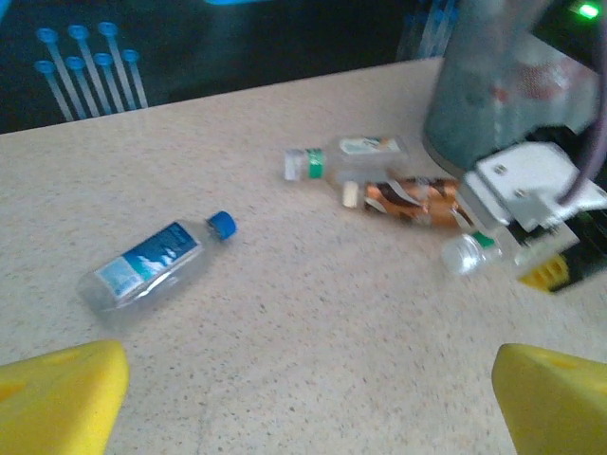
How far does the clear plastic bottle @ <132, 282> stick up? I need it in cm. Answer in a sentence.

As it sits, the clear plastic bottle @ <132, 282> is 5.6cm tall.

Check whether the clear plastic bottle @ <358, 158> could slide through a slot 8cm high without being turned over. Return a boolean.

true

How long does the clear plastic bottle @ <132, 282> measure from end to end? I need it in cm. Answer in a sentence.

A ruler laid along the clear plastic bottle @ <132, 282> would read about 15.9cm.

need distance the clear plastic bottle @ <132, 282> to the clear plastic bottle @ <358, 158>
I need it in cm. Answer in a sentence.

The distance separating the clear plastic bottle @ <132, 282> and the clear plastic bottle @ <358, 158> is roughly 29.6cm.

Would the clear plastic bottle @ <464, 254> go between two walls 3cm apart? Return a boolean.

false

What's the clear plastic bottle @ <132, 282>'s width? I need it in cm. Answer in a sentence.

The real-world width of the clear plastic bottle @ <132, 282> is close to 5.5cm.

